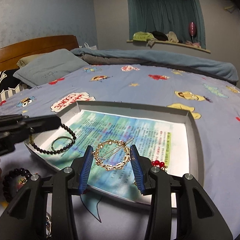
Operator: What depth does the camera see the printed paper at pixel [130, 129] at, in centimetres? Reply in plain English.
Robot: Its depth is about 22.8 centimeters.
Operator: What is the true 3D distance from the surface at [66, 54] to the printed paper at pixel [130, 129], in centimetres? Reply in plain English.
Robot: They're about 118.1 centimeters apart.
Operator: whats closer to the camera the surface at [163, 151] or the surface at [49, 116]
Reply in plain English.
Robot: Should be the surface at [49, 116].
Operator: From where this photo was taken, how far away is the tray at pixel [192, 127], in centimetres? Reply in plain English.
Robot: It's 17.7 centimeters away.
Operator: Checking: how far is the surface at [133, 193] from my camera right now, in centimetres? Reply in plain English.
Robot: Somewhere near 11.9 centimeters.
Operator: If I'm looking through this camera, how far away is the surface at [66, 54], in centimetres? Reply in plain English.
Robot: The camera is 96.6 centimeters from the surface at [66, 54].
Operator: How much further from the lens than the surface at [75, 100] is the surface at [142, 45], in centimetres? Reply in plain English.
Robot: Looks like 138.2 centimeters.
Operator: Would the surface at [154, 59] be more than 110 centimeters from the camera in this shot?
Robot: Nope.
